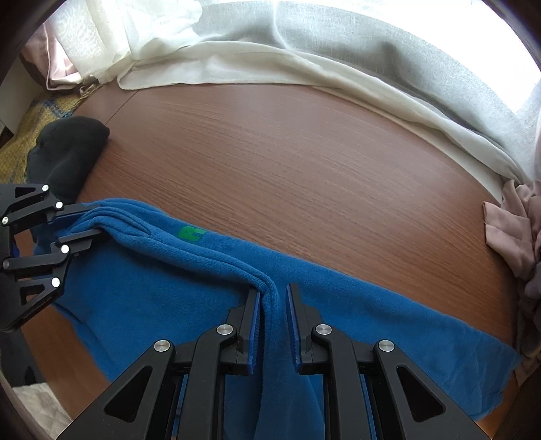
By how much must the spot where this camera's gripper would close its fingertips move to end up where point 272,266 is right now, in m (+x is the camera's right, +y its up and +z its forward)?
(-0.002, 0.012, 0.017)

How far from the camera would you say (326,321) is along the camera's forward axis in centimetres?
13.8

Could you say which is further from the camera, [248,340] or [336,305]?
[336,305]

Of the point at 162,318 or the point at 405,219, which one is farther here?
the point at 405,219

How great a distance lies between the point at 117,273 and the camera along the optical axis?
5.66 inches

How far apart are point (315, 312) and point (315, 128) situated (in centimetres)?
18.7

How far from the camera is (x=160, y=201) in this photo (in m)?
0.182

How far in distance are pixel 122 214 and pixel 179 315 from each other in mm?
92

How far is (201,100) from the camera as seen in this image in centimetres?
22.7

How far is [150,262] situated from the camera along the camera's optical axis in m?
0.144

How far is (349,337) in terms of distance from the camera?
2.76 inches

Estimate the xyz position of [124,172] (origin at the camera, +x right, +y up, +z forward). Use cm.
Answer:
(-18.0, 7.1, 19.8)

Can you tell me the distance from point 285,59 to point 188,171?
20.8 cm

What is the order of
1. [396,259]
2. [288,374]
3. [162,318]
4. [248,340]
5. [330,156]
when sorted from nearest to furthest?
[248,340] → [288,374] → [162,318] → [396,259] → [330,156]

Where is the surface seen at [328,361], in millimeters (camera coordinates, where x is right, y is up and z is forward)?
(20, -46, 62)

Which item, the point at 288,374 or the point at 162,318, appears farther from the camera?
the point at 162,318

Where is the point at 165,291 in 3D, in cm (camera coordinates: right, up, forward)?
(-8.1, -4.5, 13.8)

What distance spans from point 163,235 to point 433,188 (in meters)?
0.263

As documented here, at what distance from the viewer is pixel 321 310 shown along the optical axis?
0.458 ft

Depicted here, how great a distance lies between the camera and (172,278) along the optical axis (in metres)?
0.141

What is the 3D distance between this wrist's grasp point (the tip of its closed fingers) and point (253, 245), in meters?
0.039

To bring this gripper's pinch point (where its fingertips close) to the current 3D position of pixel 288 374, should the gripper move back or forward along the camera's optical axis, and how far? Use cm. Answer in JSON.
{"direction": "back", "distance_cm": 1.9}

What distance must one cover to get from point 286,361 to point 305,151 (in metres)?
0.181

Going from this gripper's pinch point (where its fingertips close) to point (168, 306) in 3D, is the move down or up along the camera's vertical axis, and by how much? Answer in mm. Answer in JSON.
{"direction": "down", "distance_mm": 20}

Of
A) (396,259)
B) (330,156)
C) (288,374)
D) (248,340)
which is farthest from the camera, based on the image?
(330,156)

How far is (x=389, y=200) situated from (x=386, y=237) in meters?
0.038

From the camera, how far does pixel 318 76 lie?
213 mm
